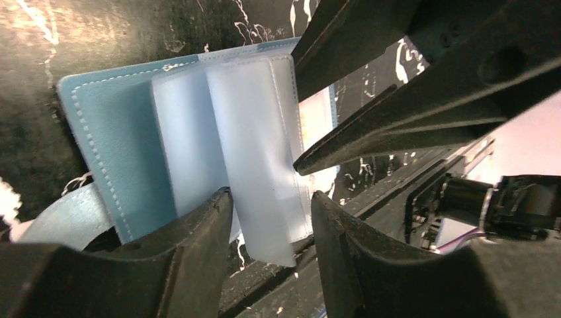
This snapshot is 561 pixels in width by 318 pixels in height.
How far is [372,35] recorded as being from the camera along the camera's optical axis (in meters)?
0.122

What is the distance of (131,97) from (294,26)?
0.372ft

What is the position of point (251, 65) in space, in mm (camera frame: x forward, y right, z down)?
(109, -9, -36)

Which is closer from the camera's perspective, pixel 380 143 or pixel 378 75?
pixel 380 143

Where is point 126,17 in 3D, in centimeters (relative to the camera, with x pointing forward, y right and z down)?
(11.8, -6.2, -6.0)

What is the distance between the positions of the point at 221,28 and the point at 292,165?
0.082 metres

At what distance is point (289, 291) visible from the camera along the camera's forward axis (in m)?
0.234

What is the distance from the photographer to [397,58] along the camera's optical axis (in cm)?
27.5

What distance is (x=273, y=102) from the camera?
114 mm

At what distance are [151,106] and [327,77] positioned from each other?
79 mm

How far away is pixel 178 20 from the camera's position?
0.435 feet

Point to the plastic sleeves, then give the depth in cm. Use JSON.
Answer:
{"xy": [251, 132], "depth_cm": 11.8}

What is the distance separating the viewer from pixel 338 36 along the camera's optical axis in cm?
10.8

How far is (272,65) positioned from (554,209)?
0.372m

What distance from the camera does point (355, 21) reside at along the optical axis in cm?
10.6

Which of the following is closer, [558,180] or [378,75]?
[378,75]

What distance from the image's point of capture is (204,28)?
5.57 inches

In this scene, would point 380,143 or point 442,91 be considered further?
point 380,143
